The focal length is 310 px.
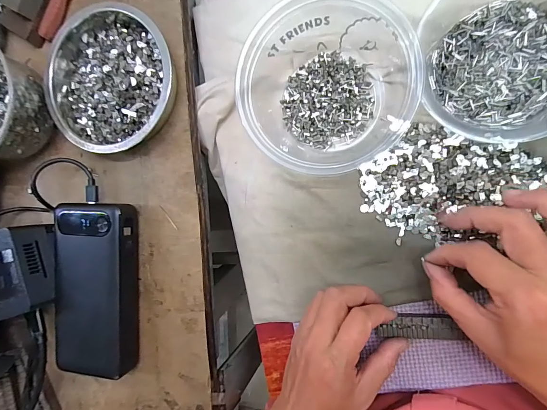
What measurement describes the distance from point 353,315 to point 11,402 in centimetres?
37.4

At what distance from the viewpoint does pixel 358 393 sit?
22.8 cm

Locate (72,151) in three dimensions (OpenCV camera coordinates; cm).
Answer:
(-19.8, -5.3, 32.5)

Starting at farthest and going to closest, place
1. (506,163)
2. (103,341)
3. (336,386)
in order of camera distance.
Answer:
(103,341) > (506,163) > (336,386)

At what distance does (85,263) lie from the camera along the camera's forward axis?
297mm

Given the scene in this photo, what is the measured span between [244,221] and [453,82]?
0.216 m

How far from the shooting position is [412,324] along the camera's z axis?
0.254 metres

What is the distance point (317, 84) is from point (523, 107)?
0.161m

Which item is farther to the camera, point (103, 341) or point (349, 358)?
point (103, 341)

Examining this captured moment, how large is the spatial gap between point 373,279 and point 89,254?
0.254 m

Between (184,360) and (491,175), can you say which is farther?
(184,360)

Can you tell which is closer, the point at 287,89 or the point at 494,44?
the point at 494,44

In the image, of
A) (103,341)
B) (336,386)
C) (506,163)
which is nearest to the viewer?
(336,386)

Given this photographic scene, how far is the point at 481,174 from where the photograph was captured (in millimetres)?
236

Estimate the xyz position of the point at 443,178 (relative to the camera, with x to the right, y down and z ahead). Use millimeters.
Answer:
(137, -22, 243)

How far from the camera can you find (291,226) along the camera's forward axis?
28.9cm

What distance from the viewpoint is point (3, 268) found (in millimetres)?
294

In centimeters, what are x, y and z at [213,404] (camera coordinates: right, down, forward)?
(-5.5, 18.5, 29.4)

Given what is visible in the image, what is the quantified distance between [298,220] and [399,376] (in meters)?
0.164

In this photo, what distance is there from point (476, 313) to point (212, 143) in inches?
10.49

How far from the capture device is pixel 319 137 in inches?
11.17

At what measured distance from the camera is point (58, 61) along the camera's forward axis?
298 mm

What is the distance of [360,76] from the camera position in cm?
27.4
